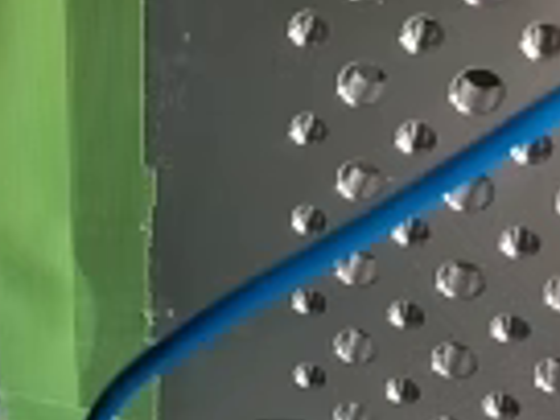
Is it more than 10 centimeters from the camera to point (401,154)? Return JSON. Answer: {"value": true}
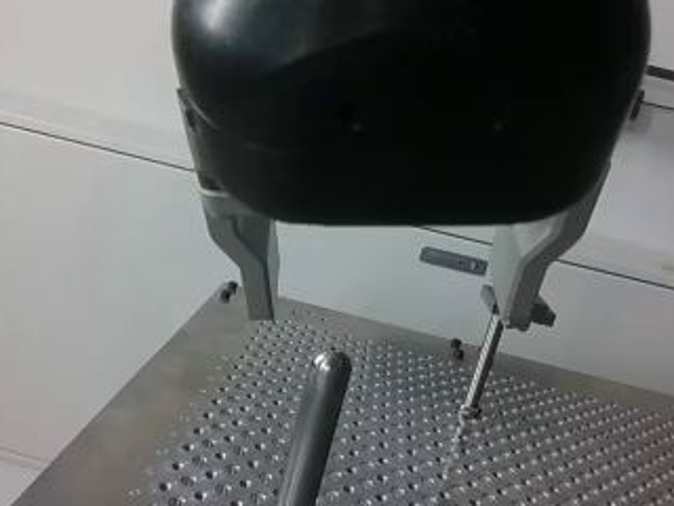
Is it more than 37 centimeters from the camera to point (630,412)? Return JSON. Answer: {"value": true}
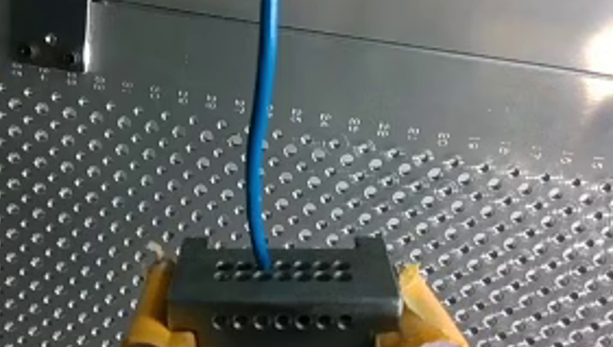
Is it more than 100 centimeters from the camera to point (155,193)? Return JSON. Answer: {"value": false}
